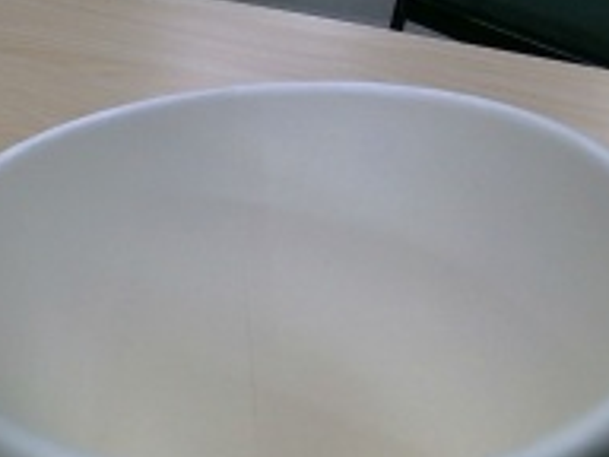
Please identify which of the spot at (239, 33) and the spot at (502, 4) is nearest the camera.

the spot at (239, 33)

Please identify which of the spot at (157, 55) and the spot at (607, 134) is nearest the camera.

the spot at (607, 134)

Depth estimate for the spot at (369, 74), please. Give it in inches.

around 15.7 in

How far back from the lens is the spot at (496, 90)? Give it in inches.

around 15.2 in

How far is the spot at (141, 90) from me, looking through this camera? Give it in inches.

around 15.4 in

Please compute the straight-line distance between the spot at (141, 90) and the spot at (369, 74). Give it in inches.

around 5.2 in

